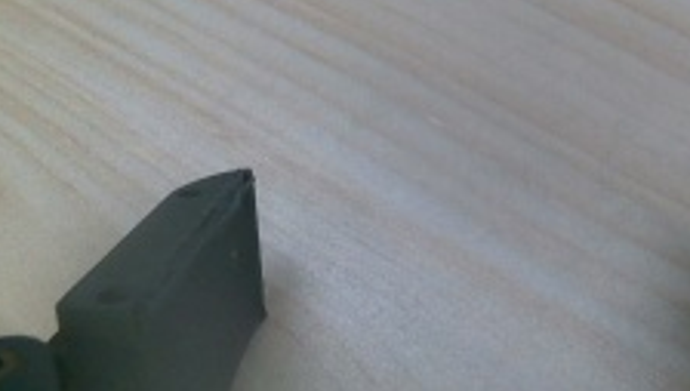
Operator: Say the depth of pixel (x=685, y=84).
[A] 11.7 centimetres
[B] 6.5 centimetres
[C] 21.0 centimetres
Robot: A
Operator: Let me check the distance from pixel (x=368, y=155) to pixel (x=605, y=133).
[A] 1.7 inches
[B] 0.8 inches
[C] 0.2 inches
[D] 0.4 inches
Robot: A
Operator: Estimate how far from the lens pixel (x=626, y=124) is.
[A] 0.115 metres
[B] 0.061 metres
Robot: A
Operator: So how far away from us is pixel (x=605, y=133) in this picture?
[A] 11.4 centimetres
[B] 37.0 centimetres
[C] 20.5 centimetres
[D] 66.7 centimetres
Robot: A
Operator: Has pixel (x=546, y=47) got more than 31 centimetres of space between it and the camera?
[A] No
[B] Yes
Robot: A
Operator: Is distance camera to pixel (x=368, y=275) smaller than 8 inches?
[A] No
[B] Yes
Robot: B
